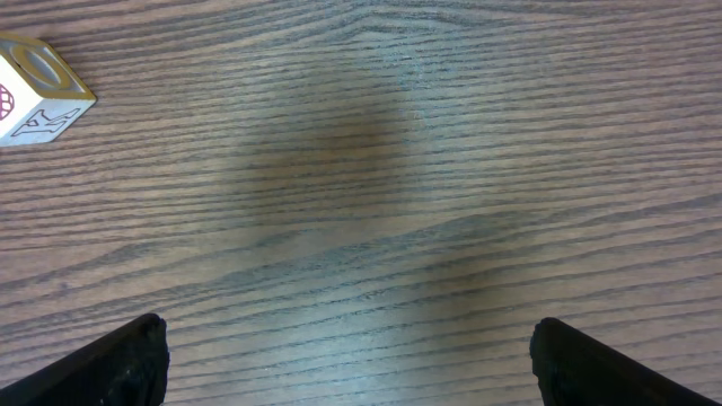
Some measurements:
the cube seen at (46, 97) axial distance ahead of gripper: 6 centimeters
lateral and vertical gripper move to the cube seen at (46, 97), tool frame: left 11 centimeters, up 5 centimeters
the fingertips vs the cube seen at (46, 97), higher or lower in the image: lower
